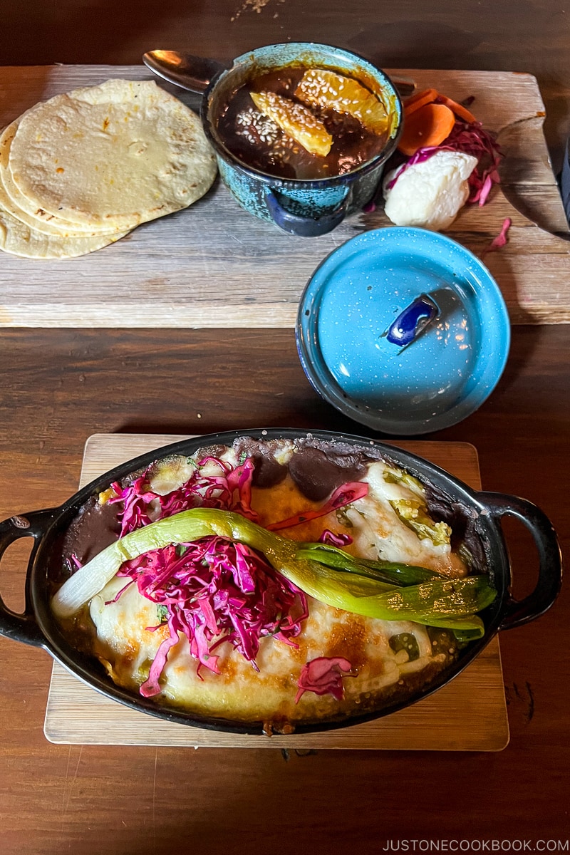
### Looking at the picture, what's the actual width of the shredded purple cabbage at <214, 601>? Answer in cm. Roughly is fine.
About 9 centimeters.

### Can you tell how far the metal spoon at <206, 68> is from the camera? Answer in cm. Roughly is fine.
Maybe 46 centimeters.

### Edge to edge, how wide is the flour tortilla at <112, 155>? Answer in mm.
roughly 137 millimeters

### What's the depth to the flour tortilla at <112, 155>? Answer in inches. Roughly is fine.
18 inches.

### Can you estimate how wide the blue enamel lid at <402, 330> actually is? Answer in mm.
Something like 124 millimeters.

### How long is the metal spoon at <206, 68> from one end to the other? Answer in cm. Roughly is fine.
It measures roughly 19 centimeters.

